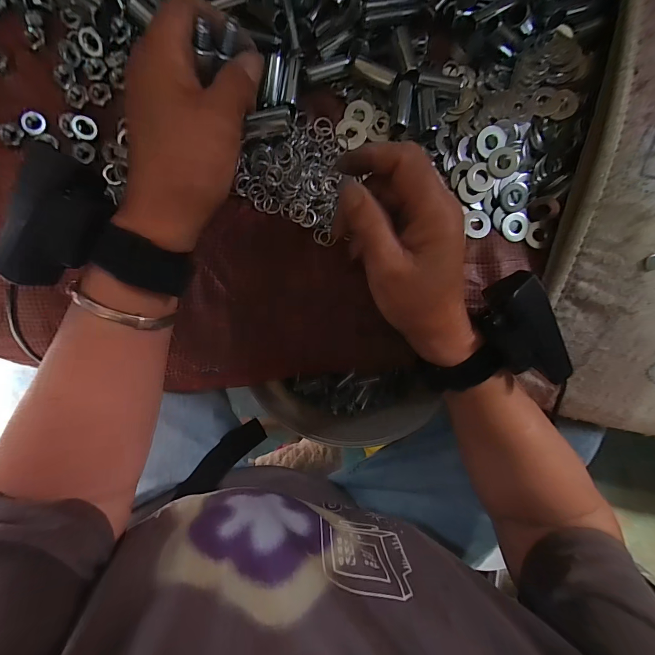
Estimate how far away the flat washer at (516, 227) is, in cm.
25.8
